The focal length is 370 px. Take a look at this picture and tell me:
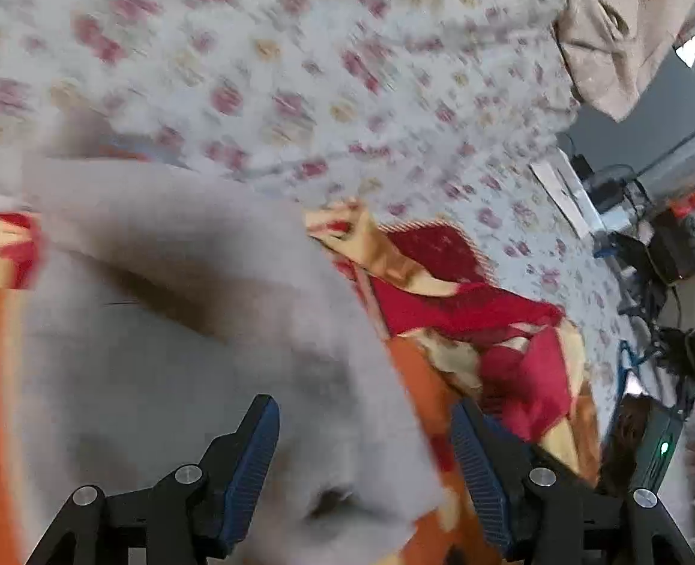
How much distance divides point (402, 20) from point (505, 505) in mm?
451

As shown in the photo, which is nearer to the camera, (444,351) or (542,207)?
(444,351)

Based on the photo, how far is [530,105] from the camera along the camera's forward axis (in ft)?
1.68

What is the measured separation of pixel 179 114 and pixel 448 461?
1.275 ft

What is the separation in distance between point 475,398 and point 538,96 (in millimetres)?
494

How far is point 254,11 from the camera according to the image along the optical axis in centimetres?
26.3

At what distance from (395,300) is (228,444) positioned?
307 mm

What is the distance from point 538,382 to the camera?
0.34 meters

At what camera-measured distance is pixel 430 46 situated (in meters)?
0.38

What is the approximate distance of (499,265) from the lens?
0.45m

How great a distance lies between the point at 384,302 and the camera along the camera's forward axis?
14.72 inches

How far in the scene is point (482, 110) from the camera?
0.45 m

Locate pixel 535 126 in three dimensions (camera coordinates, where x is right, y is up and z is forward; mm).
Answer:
(327, 286, 557)

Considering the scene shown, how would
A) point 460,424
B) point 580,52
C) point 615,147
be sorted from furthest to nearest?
point 615,147, point 580,52, point 460,424

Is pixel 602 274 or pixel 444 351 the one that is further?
pixel 602 274

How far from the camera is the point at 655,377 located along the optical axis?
46.2 cm

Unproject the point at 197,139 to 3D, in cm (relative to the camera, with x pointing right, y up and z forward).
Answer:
(-13.2, 12.8, 29.1)

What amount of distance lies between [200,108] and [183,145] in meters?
0.04

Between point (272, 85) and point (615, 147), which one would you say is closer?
point (272, 85)

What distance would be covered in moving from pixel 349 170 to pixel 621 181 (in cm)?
56.8

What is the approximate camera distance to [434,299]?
0.41 metres

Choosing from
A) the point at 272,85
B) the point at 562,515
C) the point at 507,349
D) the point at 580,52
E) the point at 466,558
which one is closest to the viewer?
the point at 562,515

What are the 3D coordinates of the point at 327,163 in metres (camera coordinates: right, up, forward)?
(-0.022, 0.127, 0.379)
